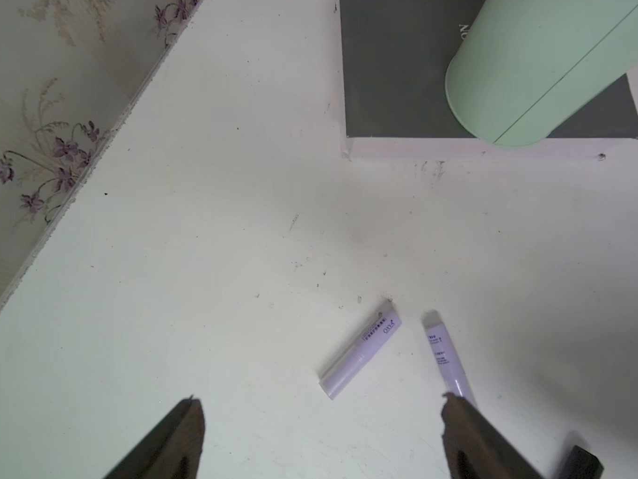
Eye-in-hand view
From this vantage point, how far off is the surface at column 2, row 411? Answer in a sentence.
The distance from the camera to the surface at column 2, row 411 is 249 millimetres.
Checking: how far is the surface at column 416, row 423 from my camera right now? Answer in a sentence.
By my estimate, the surface at column 416, row 423 is 257 millimetres from the camera.
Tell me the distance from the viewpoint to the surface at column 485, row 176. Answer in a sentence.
The picture puts the surface at column 485, row 176 at a depth of 308 millimetres.
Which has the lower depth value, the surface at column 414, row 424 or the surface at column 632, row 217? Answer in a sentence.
Comparing how far the surface at column 414, row 424 and the surface at column 632, row 217 are from the camera, the nearer is the surface at column 414, row 424.
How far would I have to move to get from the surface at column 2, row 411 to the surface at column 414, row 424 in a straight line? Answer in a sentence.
A string stretched from the surface at column 2, row 411 to the surface at column 414, row 424 would measure 321 millimetres.
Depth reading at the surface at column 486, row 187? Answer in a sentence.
The surface at column 486, row 187 appears at a camera distance of 305 millimetres.
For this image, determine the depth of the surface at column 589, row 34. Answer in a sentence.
From where the picture was taken, the surface at column 589, row 34 is about 166 millimetres away.
